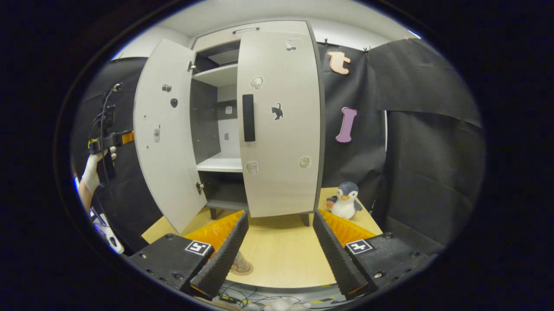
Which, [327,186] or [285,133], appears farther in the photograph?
[327,186]

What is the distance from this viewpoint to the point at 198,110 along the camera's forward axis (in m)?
0.51

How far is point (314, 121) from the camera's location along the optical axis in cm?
40.8

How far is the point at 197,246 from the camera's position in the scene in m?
0.06

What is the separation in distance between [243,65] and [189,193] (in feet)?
1.87

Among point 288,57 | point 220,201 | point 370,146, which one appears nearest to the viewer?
point 288,57

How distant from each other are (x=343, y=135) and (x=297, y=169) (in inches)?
27.14

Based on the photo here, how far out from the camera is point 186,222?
1.407 feet

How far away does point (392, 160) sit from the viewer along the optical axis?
2.472 ft

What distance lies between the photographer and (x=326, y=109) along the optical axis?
35.04 inches

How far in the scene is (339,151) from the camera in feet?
3.20

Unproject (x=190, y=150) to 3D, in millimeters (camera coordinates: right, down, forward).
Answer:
(-358, -41, 488)

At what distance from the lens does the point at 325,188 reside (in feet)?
3.22

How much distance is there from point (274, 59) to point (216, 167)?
49.5 cm

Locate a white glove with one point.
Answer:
(91,170)

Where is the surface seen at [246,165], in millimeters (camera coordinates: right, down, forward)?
(-96, 23, 414)

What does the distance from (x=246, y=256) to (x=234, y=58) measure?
42.82 inches

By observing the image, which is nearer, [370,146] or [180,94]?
[180,94]
